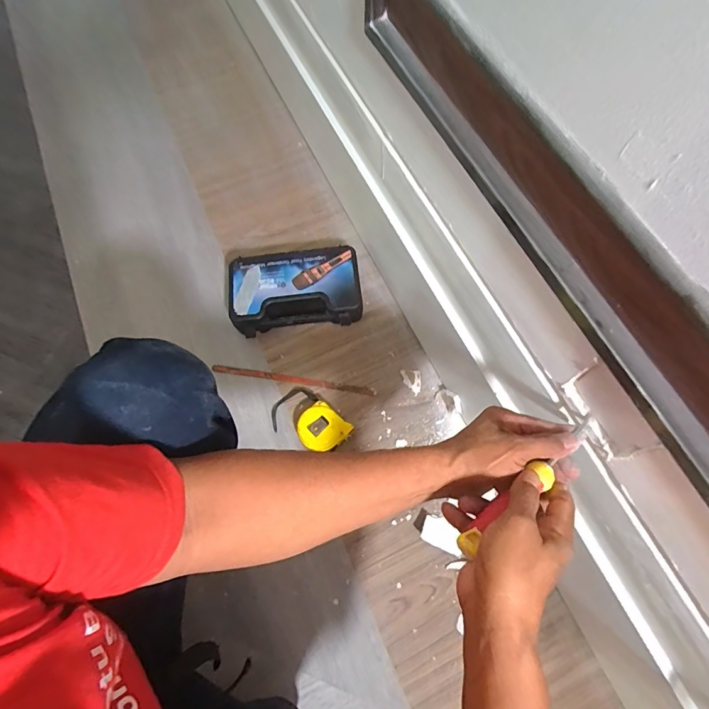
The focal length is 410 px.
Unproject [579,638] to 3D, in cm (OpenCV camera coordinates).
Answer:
(32.6, 41.2, 59.1)

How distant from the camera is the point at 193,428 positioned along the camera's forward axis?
0.36 m

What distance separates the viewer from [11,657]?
188 millimetres

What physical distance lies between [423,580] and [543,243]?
1.717ft

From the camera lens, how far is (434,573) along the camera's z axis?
2.055 ft

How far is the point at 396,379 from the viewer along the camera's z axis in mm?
741

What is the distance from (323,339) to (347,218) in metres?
0.28

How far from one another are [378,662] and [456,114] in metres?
0.71

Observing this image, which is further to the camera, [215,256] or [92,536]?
[215,256]

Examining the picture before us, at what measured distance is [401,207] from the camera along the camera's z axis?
1.990 feet

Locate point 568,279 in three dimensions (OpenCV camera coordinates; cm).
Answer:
(17.9, -6.3, 34.0)

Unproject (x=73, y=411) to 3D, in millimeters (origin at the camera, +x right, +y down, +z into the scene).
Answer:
(-231, 47, 335)

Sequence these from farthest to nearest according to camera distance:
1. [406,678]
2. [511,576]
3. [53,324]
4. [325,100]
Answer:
[53,324] > [325,100] > [406,678] > [511,576]

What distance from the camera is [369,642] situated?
601mm

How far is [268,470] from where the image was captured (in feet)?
1.13

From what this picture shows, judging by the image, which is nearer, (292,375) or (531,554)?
(531,554)

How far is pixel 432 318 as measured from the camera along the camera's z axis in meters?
0.72

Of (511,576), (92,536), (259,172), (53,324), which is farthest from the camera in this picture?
(259,172)

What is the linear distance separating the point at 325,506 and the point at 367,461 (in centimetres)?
5.4

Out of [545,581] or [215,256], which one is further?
[215,256]

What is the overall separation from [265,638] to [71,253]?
849mm

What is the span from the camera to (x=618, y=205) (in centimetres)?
26.3

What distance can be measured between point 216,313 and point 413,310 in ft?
1.21
